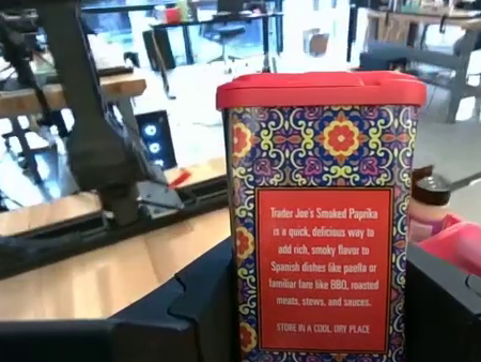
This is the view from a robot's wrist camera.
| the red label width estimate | 2.9 centimeters |
